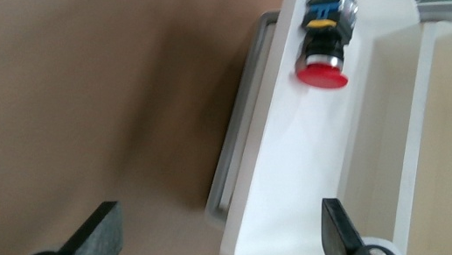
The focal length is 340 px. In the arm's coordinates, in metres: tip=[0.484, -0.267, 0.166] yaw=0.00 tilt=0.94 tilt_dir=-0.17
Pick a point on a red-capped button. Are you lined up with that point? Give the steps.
Red-capped button: pixel (321, 75)
Where the gripper would land, going straight down: (59, 134)
Error right in the picture: about 0.153 m
Error up in the picture: about 0.035 m
Picture right, in the arm's axes = (cos(yaw), sin(yaw)) = (cos(0.00), sin(0.00)) = (1.000, 0.000)
Picture up, in the arm's axes = (-sin(yaw), cos(yaw)) = (0.000, 1.000)
Move = error right * picture right + error up * picture up = 0.153 * (1.000, 0.000) + 0.035 * (0.000, 1.000) = (0.153, 0.035) m
Goal = tip + move = (0.484, -0.267) + (0.153, 0.035) = (0.637, -0.232) m
Distance to move = sqrt(0.153^2 + 0.035^2) = 0.157 m
Lined up (within 0.02 m)? 0.157 >= 0.02, so no
